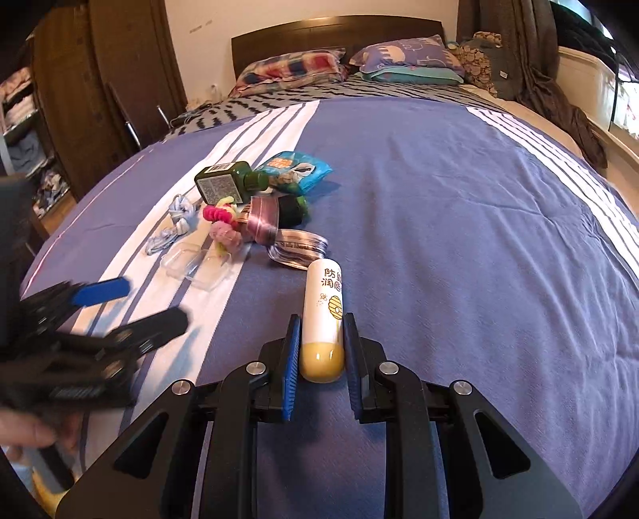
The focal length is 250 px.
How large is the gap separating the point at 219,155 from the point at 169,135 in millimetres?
696

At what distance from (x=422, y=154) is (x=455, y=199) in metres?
0.12

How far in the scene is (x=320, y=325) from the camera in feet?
0.35

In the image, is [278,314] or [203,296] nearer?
[278,314]

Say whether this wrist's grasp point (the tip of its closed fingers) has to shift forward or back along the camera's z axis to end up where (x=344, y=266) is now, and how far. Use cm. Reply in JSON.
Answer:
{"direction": "forward", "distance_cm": 3.0}

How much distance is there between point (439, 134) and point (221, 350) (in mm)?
434

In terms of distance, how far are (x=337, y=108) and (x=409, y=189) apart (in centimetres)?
42.6

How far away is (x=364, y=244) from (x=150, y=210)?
12.04 inches

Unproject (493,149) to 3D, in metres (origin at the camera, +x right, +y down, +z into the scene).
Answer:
(0.293, -0.192, 0.304)

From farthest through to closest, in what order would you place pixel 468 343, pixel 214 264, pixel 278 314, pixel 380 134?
pixel 380 134, pixel 214 264, pixel 278 314, pixel 468 343

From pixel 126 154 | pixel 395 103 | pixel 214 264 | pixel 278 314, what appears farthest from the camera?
pixel 126 154

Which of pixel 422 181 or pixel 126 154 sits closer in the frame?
pixel 422 181

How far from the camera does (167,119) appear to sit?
1.31 metres

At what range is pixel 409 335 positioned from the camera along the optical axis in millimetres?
117

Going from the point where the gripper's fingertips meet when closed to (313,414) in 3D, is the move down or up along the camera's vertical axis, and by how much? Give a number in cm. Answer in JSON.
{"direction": "down", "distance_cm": 3.3}

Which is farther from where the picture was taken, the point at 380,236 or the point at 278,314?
the point at 380,236

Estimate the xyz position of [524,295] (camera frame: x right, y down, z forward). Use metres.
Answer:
(0.135, 0.021, 0.119)

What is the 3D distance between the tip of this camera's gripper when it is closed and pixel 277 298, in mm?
37

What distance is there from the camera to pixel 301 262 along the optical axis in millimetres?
163

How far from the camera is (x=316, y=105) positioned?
1.907 ft

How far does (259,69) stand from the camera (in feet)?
3.47

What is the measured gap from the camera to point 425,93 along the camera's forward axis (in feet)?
2.44

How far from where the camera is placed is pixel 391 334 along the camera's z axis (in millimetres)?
120

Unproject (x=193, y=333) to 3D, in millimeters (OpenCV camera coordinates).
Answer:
(-80, 45, 139)

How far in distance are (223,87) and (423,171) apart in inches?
75.16

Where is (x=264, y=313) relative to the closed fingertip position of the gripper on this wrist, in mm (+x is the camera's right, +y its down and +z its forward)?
(-33, -7, 14)

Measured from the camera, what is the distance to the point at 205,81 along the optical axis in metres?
1.40
